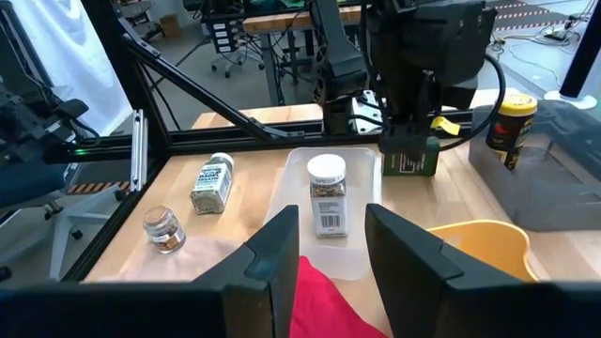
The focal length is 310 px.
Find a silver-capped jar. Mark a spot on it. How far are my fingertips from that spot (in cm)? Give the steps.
Where the fingertips would meet: pixel (328, 220), depth ≈ 10.9 cm
Silver-capped jar: pixel (326, 193), depth ≈ 35.5 cm
Ahead = object depth - fingertip depth = 35.5 - 10.9 = 24.6 cm
Right of the fingertips ≈ 2.1 cm
Down from the fingertips ≈ 1.1 cm
Total distance = √(ahead² + right² + down²) = √(24.6² + 2.1² + 1.1²) = 24.7 cm
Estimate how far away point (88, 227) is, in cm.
169.7
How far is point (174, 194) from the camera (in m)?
0.527
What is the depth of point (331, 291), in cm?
29.2
